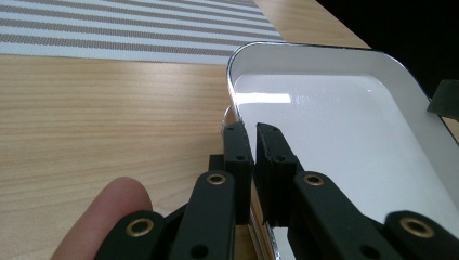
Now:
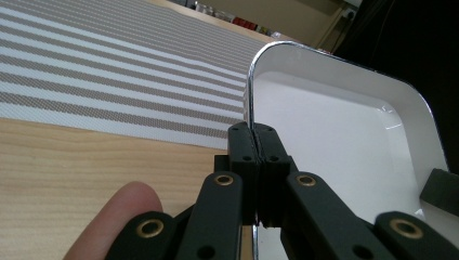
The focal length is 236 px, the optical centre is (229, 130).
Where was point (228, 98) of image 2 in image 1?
[129, 12]
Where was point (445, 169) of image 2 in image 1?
moved
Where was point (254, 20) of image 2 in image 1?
out of view
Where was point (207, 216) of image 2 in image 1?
on the gripper
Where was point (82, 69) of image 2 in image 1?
out of view
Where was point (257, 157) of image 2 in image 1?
on the gripper
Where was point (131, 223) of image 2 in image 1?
on the gripper
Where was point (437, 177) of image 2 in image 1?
moved
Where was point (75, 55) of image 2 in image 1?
out of view
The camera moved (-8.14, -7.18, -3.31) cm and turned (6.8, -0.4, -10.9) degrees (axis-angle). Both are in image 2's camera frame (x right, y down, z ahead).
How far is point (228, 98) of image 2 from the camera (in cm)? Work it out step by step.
Same point in image 1: (129, 12)
Lens distortion: small
Without the rotation = (129, 12) rotated by (-6.8, 0.4, 10.9) degrees = (156, 30)
Shift in x = 156 - 228 = -72 px
Pixels from centre = 156 - 229 = -73 px
Depth = (focal length * move right - pixels from centre * move ahead) / shift = (236 * (-8.14) - (-73) * (-3.31)) / (-72) = (-1921.04 - 241.63) / (-72) = -2162.67 / (-72) = 30.0 cm
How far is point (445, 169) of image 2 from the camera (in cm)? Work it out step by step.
Same point in image 1: it moved, so can't triangulate
Depth by eye: about 14.9 cm
